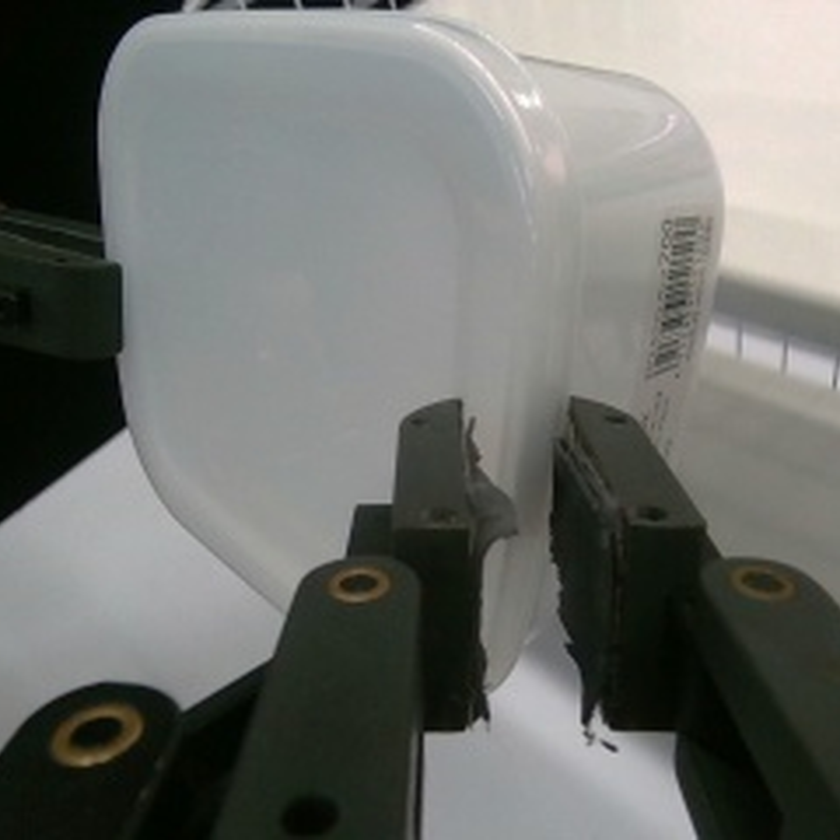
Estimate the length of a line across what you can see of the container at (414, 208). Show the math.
Physical size ≈ 14.9 cm
Edges: (111, 243), (673, 415)
Size in pixels = √((673 − 111)² + (415 − 243)²) = 588 px
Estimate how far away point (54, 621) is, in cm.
43.2
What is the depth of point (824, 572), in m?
0.312
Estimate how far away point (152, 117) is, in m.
0.174
